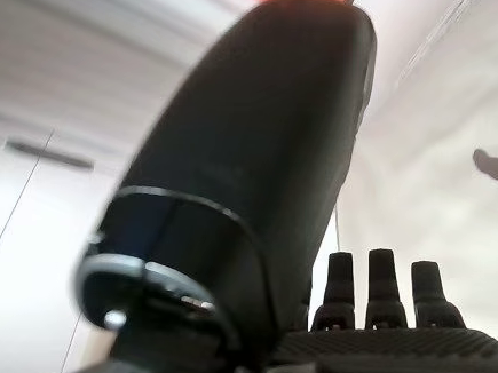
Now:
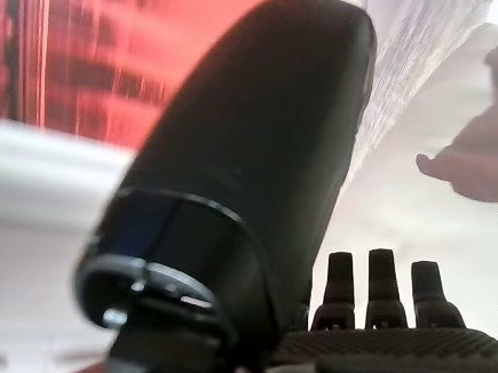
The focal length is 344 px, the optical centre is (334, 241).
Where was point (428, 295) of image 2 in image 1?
on the gripper
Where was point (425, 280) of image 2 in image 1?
on the gripper
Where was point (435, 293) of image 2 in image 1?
on the gripper
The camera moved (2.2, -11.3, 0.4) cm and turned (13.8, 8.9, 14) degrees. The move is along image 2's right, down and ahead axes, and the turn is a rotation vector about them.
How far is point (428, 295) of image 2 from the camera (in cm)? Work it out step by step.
In image 1: it moves with the camera, so can't triangulate
Depth ≈ 13.9 cm
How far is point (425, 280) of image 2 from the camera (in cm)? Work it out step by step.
In image 1: it moves with the camera, so can't triangulate
Depth ≈ 14.8 cm
